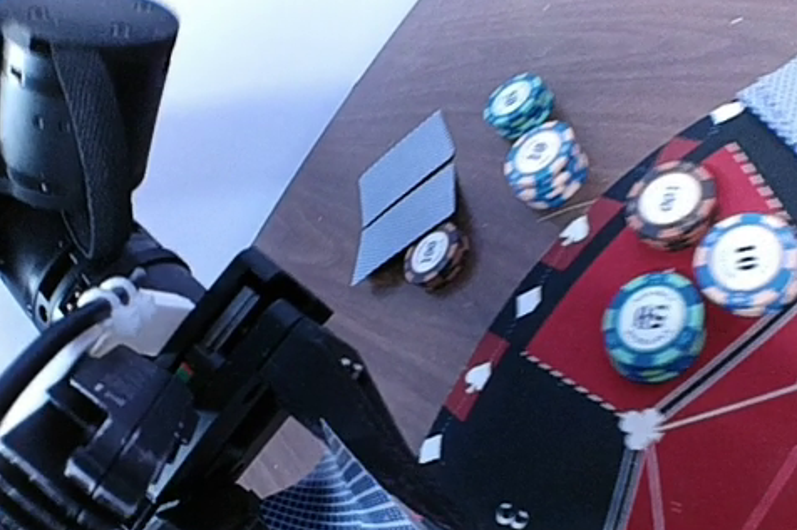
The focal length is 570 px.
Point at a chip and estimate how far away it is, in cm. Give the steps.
Position in the image: (436, 261)
Edge pixels: (410, 281), (464, 235)
Apparent span = sqrt((464 - 410)^2 + (281 - 235)^2) = 71 px
Actual span: about 3.9 cm
Depth = focal length * actual span / apparent span = 570 * 3.9 / 71 = 31.3 cm
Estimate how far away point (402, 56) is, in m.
0.50
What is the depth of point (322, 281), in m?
0.41
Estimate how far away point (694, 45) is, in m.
0.26
